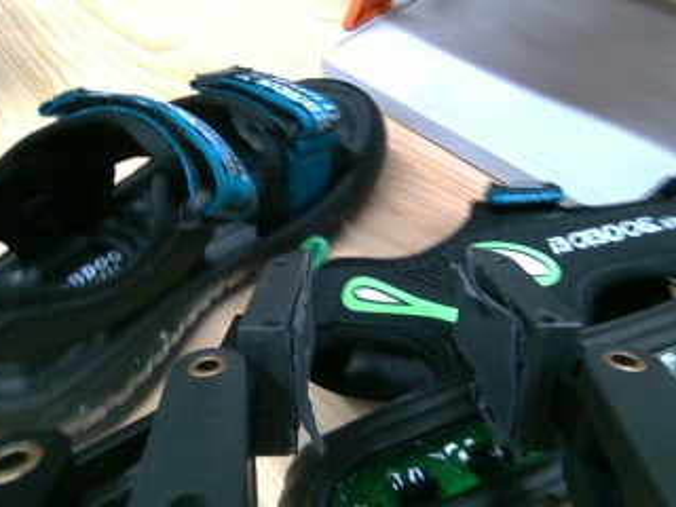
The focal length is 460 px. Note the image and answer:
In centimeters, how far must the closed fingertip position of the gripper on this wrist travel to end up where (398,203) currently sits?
11.0

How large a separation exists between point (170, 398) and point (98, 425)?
11.5cm

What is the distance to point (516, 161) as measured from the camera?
219 millimetres

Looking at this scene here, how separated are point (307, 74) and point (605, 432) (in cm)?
25.9

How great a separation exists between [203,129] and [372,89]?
14.5cm

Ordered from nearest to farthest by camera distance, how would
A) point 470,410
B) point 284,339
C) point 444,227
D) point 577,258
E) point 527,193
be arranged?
point 284,339
point 470,410
point 577,258
point 527,193
point 444,227

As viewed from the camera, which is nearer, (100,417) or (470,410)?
(470,410)

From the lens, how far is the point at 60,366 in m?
0.141

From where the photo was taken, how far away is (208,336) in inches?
7.05

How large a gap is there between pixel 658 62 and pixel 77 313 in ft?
1.054

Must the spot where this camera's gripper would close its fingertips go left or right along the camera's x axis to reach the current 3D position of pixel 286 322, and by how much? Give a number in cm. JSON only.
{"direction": "left", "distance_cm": 2.0}

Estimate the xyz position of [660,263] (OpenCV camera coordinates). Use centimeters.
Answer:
(10.2, 0.3, 14.2)

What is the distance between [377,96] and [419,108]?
0.089ft

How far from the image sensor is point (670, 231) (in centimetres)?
15.4

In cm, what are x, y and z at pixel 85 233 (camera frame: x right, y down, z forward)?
(-9.4, -0.8, 17.2)

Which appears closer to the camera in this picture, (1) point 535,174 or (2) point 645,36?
(1) point 535,174

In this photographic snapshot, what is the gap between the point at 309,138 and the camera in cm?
16.6

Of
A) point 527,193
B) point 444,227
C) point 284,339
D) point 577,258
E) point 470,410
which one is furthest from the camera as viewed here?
point 444,227

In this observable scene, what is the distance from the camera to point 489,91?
251mm

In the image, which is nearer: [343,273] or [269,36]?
[343,273]

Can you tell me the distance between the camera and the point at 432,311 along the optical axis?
0.132 metres

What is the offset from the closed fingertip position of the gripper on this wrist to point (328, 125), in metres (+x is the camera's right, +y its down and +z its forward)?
(-0.015, -0.053, 0.054)

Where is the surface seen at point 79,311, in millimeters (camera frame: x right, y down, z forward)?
(-68, 15, 122)

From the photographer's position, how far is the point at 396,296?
13.9 centimetres

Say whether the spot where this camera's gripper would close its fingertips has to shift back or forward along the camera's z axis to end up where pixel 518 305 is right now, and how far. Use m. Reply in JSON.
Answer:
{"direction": "back", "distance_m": 0.035}

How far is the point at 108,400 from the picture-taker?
0.151m

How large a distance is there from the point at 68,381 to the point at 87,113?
0.266 feet
